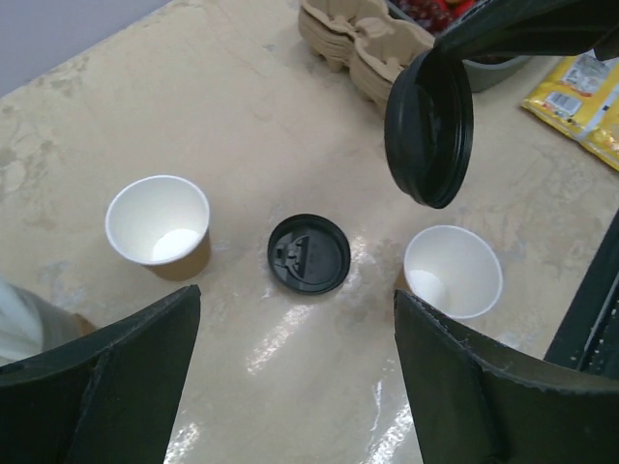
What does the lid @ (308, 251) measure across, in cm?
That'd be about 8.8 centimeters.
